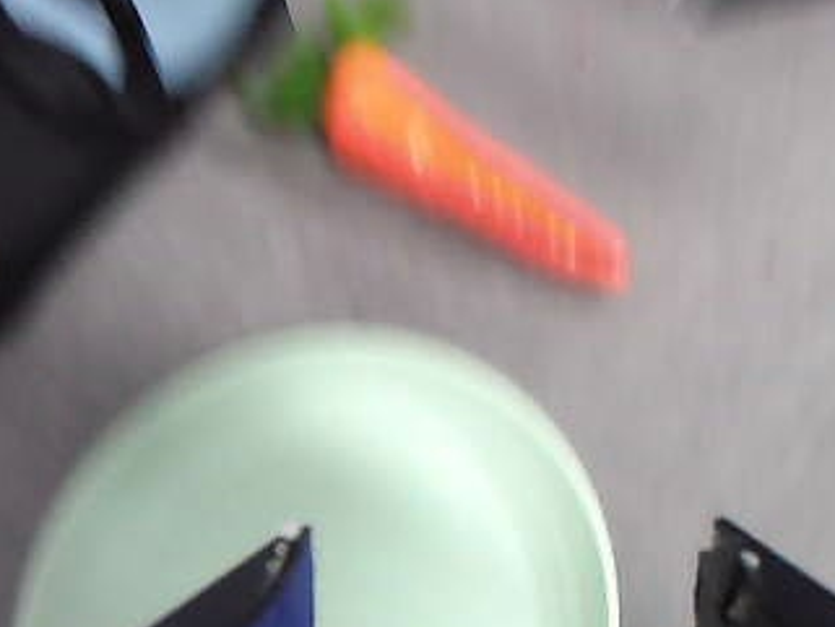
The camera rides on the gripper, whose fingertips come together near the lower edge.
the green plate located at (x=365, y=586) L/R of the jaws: left
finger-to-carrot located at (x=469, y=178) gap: 13 inches
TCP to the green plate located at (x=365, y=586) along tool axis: 9 inches
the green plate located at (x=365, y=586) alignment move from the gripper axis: 2 inches left, 6 inches down
